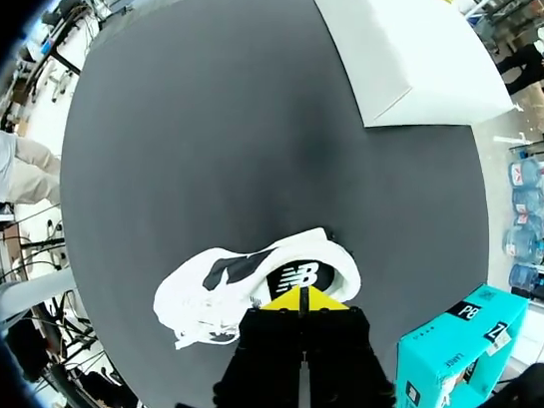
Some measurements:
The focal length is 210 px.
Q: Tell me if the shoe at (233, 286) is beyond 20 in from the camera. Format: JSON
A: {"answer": false}
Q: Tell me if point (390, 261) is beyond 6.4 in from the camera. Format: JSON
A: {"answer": true}
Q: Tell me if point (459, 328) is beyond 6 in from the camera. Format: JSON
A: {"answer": true}
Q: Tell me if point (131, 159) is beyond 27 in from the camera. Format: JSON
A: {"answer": false}
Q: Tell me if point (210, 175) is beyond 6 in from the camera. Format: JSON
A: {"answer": true}
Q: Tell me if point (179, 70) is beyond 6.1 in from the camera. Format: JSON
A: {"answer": true}
